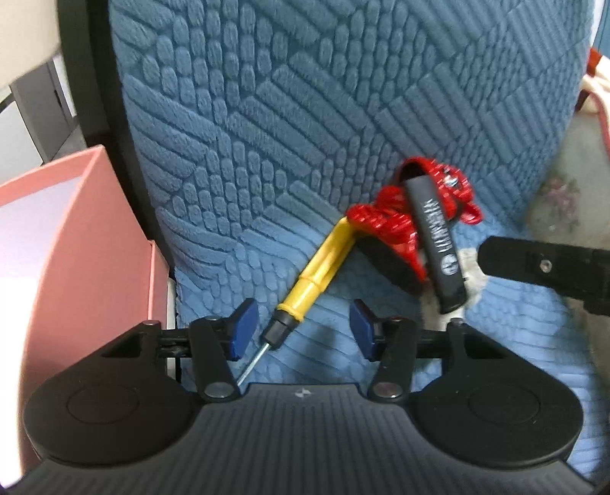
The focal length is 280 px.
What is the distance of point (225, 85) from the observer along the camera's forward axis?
131 mm

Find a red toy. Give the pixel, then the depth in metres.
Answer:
[396, 225], 0.163 metres

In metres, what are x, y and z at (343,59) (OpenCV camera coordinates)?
(0.022, -0.099, 0.133)

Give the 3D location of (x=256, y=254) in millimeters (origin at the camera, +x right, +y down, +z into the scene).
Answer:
(-34, 10, 205)

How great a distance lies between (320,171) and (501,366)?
0.157 m

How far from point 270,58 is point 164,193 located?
0.326 ft

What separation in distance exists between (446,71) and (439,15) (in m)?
0.039

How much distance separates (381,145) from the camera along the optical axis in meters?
0.181

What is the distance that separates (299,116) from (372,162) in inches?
2.51

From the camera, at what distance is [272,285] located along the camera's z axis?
200mm

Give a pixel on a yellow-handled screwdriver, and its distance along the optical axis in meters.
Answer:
(319, 267), 0.202 meters

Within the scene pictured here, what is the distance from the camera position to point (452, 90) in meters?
0.155

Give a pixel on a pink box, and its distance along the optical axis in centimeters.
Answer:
[68, 243], 9.0 centimeters

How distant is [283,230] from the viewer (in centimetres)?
20.6

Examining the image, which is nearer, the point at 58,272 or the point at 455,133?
the point at 58,272

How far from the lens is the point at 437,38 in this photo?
12.6cm

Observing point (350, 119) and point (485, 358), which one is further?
point (350, 119)

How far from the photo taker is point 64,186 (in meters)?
0.130

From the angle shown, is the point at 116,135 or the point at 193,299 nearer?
the point at 116,135

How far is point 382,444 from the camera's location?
0.043 meters
